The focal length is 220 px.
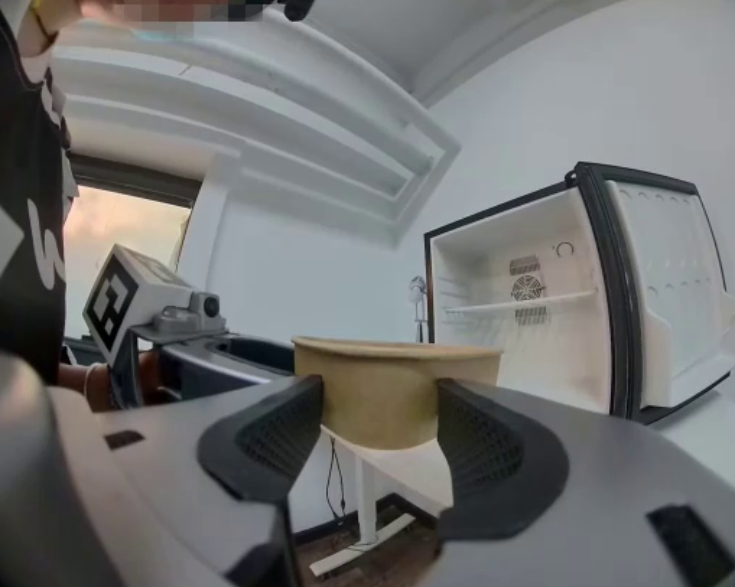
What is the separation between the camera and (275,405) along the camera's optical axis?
0.07 m

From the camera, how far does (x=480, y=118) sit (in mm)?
807

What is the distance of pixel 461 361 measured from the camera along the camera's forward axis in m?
0.10

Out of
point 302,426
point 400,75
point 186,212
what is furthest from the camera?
point 400,75

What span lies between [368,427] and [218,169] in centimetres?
102.3

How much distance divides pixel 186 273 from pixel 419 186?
117.8cm

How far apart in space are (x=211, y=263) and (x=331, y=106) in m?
0.79

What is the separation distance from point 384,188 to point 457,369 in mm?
1379

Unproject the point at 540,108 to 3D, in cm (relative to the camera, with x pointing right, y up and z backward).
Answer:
(70.3, 75.3, -55.4)

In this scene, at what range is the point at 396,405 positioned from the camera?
0.09m

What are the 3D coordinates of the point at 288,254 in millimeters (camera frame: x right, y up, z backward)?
(-337, 161, -892)

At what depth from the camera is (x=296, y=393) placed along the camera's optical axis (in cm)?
8.0

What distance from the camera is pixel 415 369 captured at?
3.51 inches

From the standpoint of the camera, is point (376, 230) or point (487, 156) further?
point (376, 230)

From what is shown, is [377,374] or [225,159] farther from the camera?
[225,159]

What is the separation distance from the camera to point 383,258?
1194 mm

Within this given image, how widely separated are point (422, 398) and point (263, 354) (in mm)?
148

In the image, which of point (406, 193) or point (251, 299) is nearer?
point (251, 299)

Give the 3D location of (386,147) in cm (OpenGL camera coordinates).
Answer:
(8.6, 73.7, -96.6)

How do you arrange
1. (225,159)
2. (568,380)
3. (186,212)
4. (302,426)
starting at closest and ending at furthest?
1. (302,426)
2. (568,380)
3. (225,159)
4. (186,212)

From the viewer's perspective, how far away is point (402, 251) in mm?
1197

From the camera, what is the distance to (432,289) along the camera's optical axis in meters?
0.56

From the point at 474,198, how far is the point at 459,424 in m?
0.98
